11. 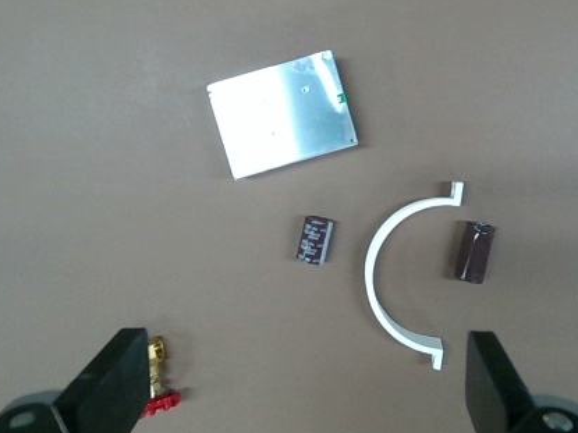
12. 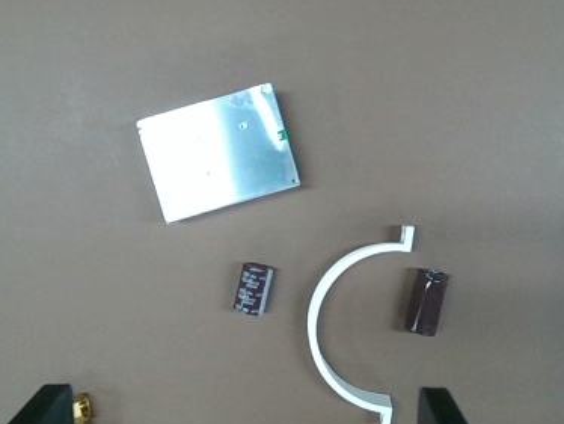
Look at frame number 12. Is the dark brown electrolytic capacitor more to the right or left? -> Right.
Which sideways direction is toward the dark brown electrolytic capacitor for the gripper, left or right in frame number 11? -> Right.
